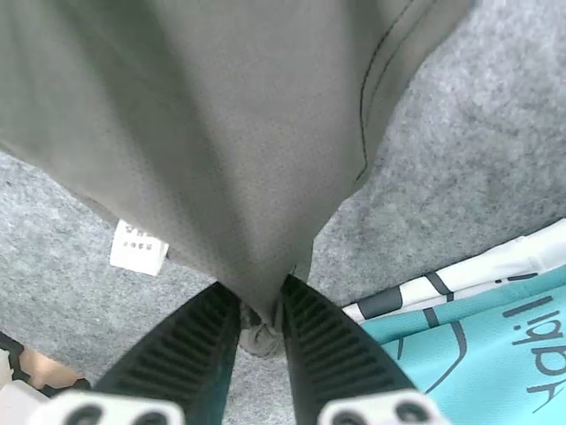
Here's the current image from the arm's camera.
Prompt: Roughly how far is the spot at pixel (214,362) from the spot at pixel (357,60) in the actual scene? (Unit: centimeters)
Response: ~10.8 cm

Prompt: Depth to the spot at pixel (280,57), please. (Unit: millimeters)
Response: Approximately 138 mm.

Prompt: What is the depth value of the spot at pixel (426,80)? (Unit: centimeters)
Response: Around 15.3 cm.

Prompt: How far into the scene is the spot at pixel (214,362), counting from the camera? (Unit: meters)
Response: 0.092 m, roughly.

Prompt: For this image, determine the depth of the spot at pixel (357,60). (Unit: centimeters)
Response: Approximately 14.0 cm.

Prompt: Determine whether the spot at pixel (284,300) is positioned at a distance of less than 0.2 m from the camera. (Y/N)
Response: Y

